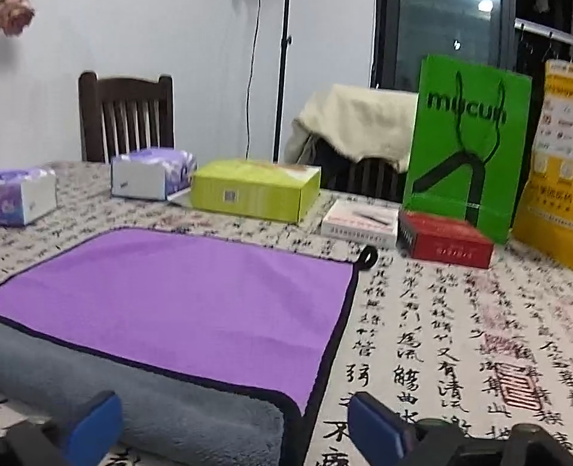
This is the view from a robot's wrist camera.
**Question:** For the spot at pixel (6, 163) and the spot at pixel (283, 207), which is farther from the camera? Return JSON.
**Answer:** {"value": "spot at pixel (6, 163)"}

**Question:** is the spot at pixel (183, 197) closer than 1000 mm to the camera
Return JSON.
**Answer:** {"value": true}

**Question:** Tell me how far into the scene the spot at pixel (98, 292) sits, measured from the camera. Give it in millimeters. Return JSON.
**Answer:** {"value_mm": 342}

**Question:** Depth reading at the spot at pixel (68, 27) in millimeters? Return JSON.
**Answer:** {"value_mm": 944}

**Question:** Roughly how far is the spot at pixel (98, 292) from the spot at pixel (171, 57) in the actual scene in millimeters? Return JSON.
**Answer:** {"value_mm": 1301}

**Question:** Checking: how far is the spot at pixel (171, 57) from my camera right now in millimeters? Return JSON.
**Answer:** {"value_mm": 1433}

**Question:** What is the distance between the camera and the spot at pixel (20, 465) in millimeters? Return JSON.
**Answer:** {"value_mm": 62}

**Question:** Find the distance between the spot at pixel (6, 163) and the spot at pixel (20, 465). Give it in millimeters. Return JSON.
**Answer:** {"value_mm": 997}

